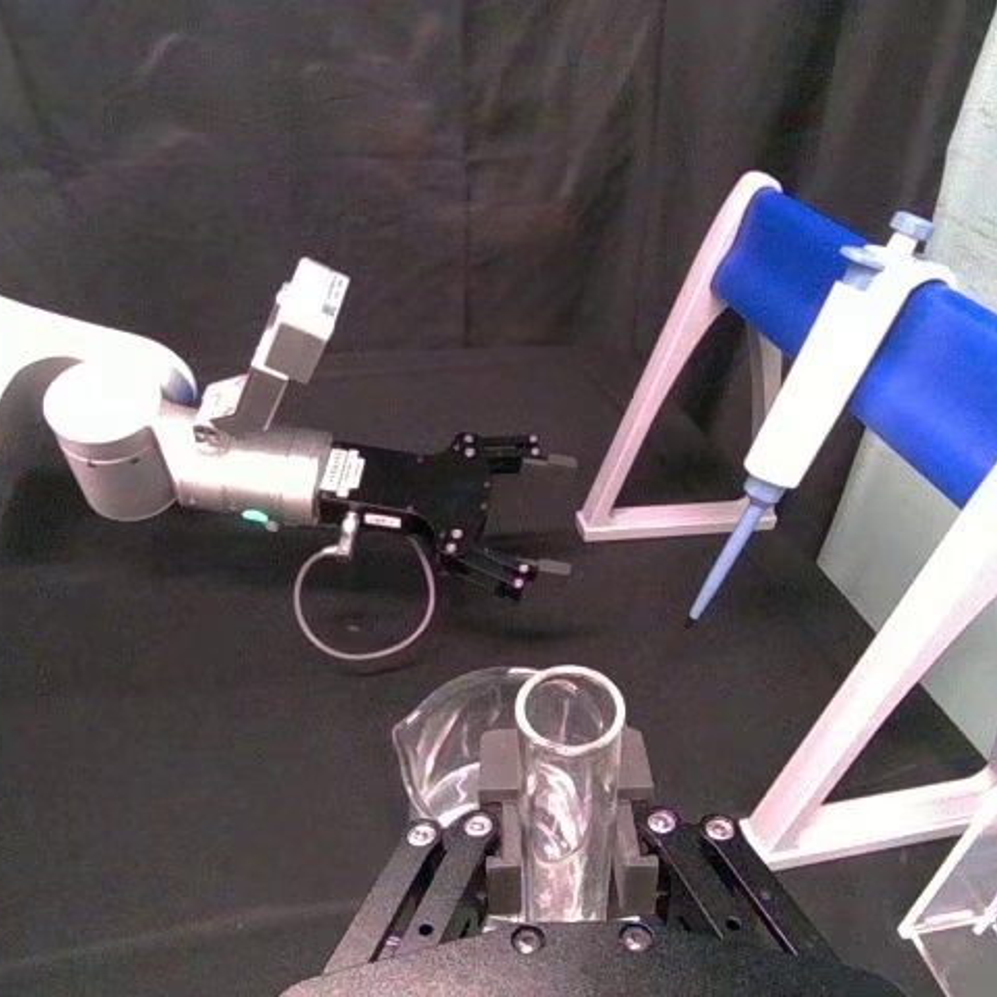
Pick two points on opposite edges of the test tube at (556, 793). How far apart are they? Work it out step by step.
True span ≈ 1.6 cm
Edges: (520, 793), (615, 793)
Apparent span = 615 - 520 = 95 px
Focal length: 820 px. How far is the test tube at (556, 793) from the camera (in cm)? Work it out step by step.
Distance from the camera = focal length * true span / apparent span = 820 * 1.6 / 95 = 13.8 cm
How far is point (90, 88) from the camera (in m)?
0.70
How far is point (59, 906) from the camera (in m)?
0.38
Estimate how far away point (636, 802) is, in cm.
14.5
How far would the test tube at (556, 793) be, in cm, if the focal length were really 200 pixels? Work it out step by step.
Distance from the camera = focal length * true span / apparent span = 200 * 1.6 / 95 = 3.4 cm
